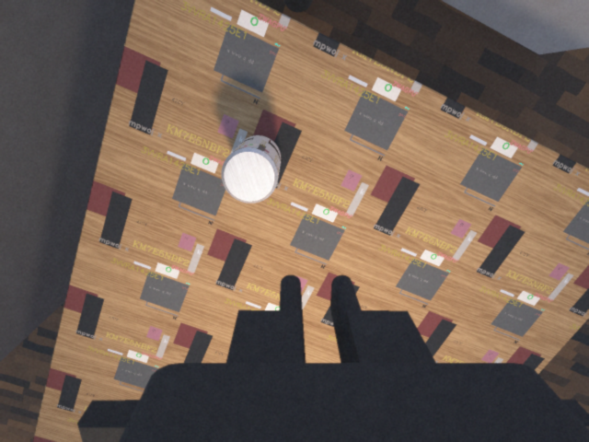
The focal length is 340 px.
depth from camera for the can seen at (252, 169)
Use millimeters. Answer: 386 mm
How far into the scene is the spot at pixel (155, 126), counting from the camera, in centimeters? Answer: 48.6 cm
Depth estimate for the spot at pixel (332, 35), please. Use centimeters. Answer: 101.9 cm
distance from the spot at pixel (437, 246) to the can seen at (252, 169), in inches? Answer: 13.7 in
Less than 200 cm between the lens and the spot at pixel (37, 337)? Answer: Yes
